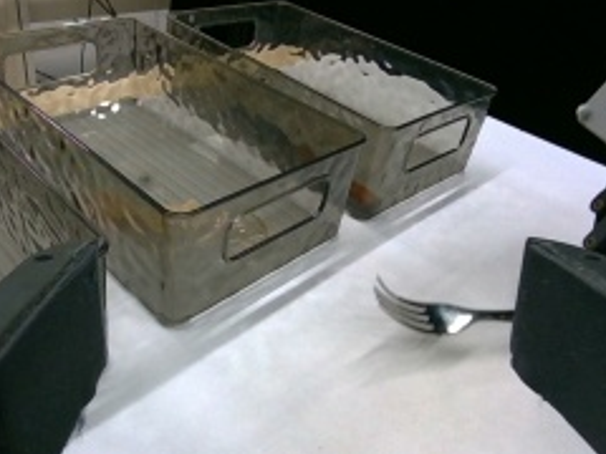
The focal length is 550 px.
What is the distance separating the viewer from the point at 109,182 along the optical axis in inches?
10.76

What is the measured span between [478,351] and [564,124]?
749 millimetres

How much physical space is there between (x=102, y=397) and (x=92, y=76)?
0.314m

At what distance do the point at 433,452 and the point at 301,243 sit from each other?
5.72 inches

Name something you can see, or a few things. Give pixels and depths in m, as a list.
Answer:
- fork (433, 311): 0.334 m

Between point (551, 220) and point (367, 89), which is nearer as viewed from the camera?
point (551, 220)

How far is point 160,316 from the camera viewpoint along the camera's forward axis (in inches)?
11.41

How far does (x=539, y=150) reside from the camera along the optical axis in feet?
1.849

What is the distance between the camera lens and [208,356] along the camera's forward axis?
28.2cm

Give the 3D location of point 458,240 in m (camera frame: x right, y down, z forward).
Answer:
(0.112, 0.010, 0.408)

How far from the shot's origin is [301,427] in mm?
258

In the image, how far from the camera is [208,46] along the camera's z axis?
455 millimetres

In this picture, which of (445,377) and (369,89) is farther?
(369,89)

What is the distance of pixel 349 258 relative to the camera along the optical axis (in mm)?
369

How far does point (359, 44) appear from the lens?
53.9cm

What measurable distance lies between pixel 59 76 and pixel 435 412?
0.384m

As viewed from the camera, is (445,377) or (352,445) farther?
(445,377)

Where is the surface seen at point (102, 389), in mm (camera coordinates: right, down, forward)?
(-95, 77, 253)
